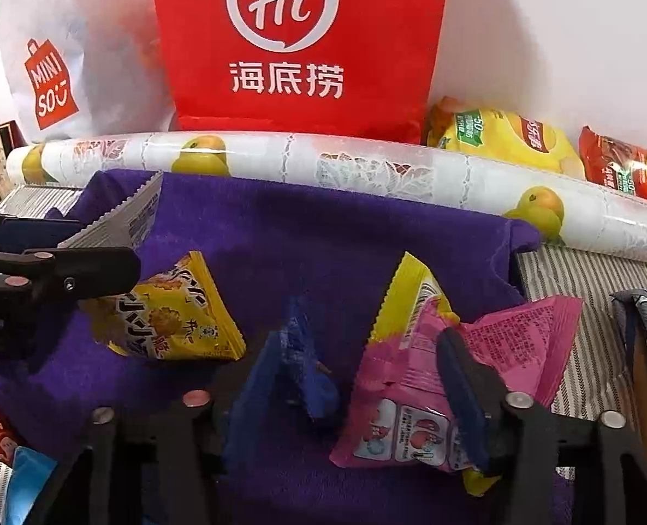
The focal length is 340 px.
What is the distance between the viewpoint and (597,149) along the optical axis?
26.2cm

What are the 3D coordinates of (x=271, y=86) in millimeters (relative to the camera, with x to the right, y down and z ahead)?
(-44, -137, 237)

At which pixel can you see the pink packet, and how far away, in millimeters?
[414, 381], 120 millimeters

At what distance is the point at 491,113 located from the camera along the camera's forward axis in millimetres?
266

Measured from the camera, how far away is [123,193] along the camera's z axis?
0.246m

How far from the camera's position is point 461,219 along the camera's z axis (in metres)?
0.205

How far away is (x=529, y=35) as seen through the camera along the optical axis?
0.769 ft

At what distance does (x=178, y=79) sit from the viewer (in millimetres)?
244

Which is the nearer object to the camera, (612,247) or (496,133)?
(612,247)

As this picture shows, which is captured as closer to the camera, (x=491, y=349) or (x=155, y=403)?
(x=491, y=349)

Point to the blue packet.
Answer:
[308,367]

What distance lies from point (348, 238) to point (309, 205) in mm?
35

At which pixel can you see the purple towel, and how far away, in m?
(296, 236), 0.230 m

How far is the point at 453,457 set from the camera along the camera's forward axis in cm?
11.0

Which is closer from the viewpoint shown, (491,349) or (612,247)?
(491,349)

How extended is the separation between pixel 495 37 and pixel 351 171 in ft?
0.743

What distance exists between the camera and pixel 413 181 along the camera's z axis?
210 millimetres

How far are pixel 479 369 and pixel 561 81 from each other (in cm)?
35.4

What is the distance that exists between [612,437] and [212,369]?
6.93 inches

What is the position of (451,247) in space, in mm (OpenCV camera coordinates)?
(81, -9, 204)
